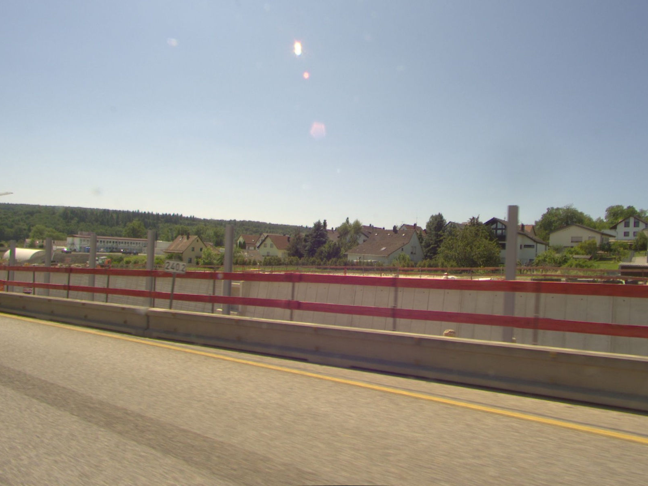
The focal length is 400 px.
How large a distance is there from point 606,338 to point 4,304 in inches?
1224

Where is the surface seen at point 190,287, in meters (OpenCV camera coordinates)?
(-16.36, 5.32, 49.76)

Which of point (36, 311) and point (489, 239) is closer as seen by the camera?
point (36, 311)

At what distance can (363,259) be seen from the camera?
237 feet

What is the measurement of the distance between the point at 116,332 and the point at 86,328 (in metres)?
1.01

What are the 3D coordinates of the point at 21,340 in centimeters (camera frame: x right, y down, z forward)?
(-536, 167, 731)

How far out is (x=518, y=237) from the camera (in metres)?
9.43

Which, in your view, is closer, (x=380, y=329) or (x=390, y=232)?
(x=380, y=329)

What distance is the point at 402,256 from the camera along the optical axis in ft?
220

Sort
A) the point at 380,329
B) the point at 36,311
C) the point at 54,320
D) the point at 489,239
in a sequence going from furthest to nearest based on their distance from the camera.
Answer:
1. the point at 489,239
2. the point at 380,329
3. the point at 36,311
4. the point at 54,320

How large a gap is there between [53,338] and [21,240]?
23.9m

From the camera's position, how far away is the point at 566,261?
5634cm

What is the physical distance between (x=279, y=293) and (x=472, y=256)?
107ft

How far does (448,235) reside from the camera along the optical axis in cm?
7412

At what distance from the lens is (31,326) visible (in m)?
8.73

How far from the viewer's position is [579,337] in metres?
26.2

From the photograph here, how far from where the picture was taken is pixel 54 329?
832 cm

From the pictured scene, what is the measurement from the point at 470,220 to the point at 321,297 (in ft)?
147

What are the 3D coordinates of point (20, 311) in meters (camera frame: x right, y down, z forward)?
(-7.71, 1.68, 10.50)

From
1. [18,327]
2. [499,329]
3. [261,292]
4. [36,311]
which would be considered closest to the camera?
[18,327]

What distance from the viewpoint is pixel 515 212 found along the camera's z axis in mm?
9490

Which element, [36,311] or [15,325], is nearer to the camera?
[15,325]

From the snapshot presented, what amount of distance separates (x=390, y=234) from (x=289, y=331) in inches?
1709
